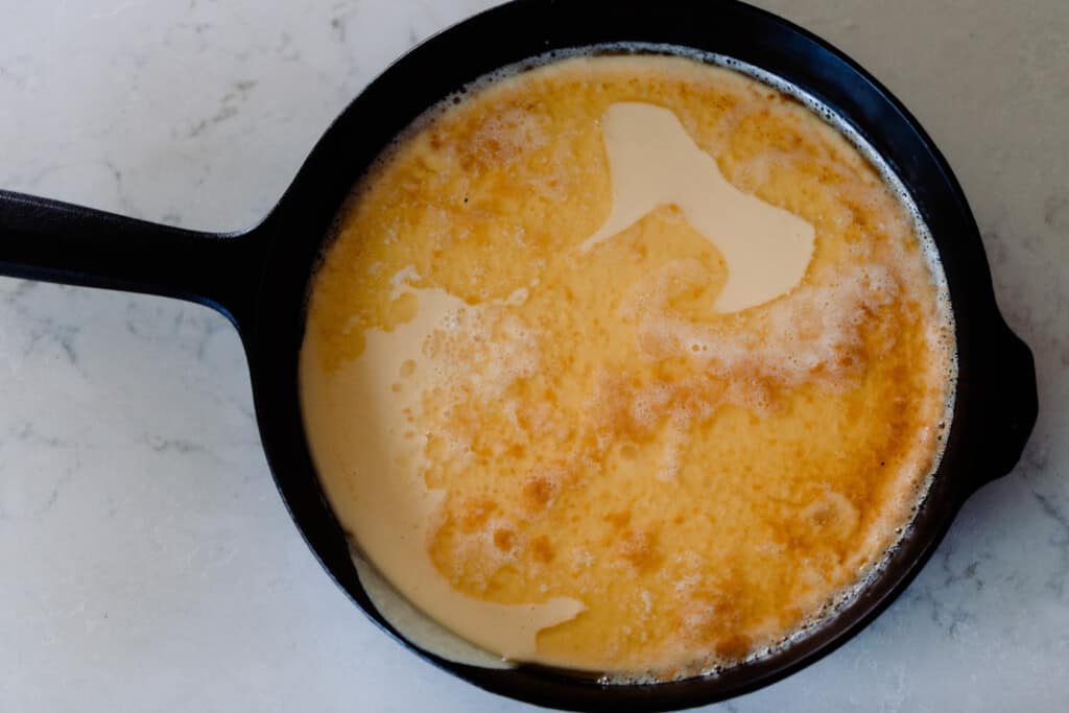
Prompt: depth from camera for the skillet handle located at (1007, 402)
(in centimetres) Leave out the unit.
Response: 53.3

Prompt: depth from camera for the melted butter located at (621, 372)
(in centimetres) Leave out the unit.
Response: 55.6

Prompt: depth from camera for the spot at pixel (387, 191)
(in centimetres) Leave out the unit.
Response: 57.4

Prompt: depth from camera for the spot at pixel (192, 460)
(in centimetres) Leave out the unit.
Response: 59.3

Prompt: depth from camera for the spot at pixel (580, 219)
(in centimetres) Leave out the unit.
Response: 56.3

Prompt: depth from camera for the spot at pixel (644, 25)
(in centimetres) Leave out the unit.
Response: 57.0

